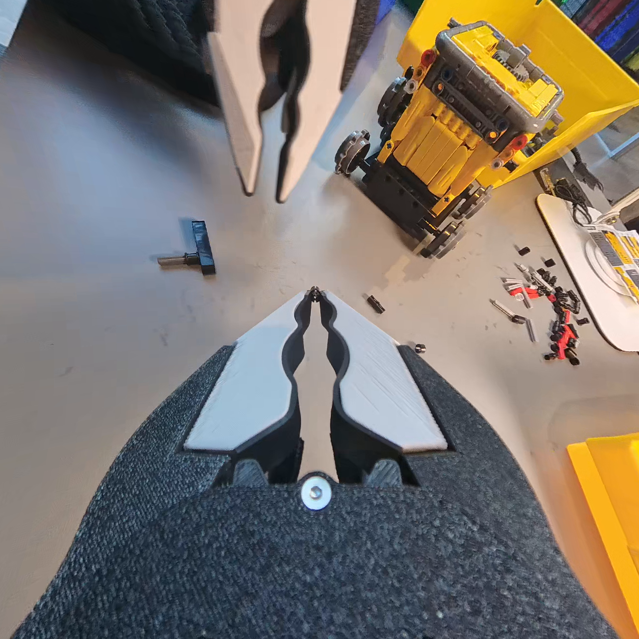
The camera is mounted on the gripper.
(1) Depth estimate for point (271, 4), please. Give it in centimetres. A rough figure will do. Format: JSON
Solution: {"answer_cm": 12}
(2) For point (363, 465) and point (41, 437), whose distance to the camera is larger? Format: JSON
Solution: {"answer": "point (41, 437)"}
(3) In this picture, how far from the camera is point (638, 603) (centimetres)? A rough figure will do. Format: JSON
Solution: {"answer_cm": 17}
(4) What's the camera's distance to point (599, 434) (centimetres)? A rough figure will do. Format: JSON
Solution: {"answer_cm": 24}
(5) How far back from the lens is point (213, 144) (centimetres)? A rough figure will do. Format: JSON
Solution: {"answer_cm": 22}
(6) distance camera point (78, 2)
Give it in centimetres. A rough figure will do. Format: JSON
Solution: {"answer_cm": 20}
